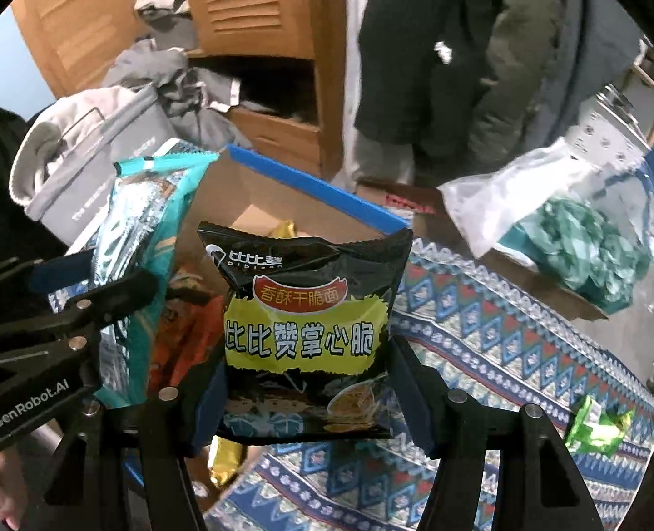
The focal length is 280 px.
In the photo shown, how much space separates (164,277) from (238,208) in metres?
0.255

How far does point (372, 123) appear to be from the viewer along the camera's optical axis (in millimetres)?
452

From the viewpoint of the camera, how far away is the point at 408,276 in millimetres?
318

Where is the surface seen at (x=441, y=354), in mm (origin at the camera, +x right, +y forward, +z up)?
(119, 262, -90)

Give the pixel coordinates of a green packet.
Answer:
(597,425)

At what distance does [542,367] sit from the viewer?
10.01 inches

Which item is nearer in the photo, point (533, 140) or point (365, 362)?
point (365, 362)

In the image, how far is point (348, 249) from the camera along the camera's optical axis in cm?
10.5

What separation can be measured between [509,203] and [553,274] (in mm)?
141

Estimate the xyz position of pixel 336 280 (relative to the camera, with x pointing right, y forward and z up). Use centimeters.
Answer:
(0.3, 10.1, -0.5)

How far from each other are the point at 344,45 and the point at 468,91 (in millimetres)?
356

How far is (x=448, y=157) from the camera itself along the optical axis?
0.459m

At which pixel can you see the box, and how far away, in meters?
[306,179], 0.258 meters

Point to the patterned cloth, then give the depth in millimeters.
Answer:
[507,320], 277 millimeters

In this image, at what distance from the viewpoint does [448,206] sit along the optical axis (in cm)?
44.7

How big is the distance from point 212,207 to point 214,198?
12 millimetres

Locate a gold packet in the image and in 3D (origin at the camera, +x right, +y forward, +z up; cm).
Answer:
(225, 457), at (-9.2, 20.4, -17.9)

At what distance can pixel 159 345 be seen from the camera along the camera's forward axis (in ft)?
0.709

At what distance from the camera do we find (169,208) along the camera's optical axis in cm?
12.8

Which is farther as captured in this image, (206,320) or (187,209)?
(206,320)

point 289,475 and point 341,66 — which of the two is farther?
point 341,66
